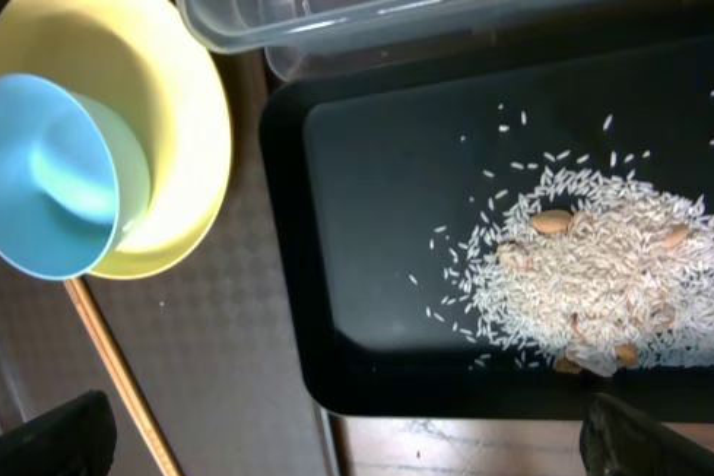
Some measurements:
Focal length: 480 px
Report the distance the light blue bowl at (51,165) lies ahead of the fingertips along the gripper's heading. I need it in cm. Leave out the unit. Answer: 25.0
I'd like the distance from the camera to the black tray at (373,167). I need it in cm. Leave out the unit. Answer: 27.1
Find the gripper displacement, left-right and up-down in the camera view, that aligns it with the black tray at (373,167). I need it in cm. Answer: 1.7 right and 0.7 up
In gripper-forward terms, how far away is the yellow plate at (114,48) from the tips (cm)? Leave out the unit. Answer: 24.7
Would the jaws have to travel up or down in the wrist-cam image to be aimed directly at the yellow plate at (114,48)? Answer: up
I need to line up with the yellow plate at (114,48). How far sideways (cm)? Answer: 14.3 left
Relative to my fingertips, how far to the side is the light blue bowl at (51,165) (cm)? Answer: 20.2 left
